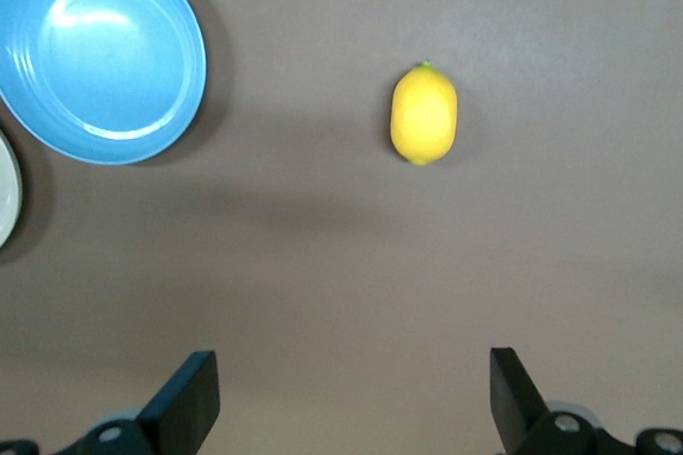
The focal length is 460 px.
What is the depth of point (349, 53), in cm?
43.8
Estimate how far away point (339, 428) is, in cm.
53.2
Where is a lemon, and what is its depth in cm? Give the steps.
Pixel: (424, 115)
Edge pixels: (423, 62), (423, 164)
Size in the image = 164 - 62 = 102 px
Real size ≈ 9.1 cm
Distance = focal length * real size / size in the image = 460 * 9.1 / 102 = 41.0 cm
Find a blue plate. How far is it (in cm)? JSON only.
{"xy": [102, 49], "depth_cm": 43.3}
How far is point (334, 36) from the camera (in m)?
0.435
